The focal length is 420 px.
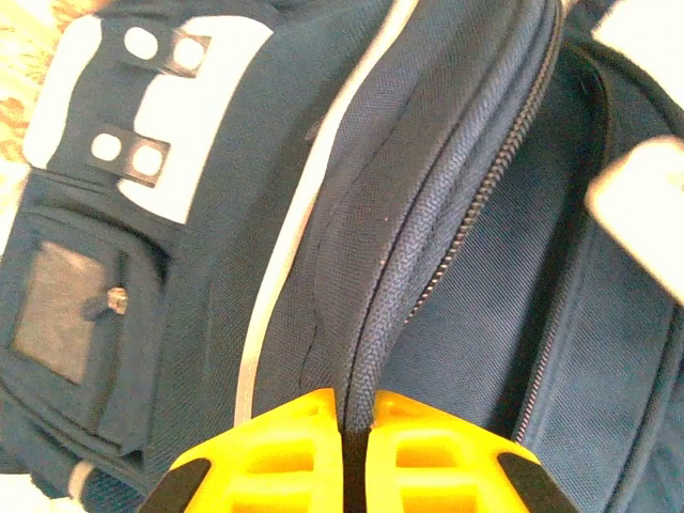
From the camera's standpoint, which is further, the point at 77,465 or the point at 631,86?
the point at 77,465

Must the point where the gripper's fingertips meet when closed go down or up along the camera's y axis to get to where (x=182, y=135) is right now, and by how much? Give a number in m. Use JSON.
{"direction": "up", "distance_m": 0.107}

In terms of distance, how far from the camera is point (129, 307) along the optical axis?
0.813ft

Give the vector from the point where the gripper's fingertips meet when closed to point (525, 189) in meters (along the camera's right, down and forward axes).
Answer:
(0.059, -0.057, 0.046)

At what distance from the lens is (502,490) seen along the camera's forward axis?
0.054 metres

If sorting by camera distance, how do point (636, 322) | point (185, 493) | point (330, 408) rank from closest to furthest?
point (185, 493)
point (330, 408)
point (636, 322)

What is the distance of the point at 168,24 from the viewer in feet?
0.802

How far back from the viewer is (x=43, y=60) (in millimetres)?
378

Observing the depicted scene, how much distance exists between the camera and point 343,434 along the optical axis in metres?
0.072

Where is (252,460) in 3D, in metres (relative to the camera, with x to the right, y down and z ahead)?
(-0.015, 0.032, 0.066)

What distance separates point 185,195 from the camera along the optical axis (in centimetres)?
24.3

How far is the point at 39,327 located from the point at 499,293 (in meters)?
0.290

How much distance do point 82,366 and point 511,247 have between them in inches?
10.23

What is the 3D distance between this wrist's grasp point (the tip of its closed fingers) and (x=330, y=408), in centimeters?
1.6

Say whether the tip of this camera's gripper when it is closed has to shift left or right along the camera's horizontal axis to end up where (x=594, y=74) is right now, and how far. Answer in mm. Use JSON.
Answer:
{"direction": "right", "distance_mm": 88}

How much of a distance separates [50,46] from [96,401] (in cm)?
33.0

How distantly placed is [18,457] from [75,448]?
0.193 ft

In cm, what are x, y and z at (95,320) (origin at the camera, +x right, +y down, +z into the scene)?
(-15.6, 3.9, 25.7)

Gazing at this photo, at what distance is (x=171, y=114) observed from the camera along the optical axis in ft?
0.811

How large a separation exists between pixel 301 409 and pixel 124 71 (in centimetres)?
25.8

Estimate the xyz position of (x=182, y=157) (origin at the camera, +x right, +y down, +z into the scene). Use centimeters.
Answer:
(-9.7, -5.9, 24.6)

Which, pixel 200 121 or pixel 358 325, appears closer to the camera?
pixel 358 325

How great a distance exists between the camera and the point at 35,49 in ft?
1.211

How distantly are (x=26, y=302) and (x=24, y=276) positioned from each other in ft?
0.059

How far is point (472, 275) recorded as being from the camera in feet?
0.463

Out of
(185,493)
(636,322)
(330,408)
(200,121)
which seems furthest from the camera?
(200,121)

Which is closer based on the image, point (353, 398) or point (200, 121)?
point (353, 398)
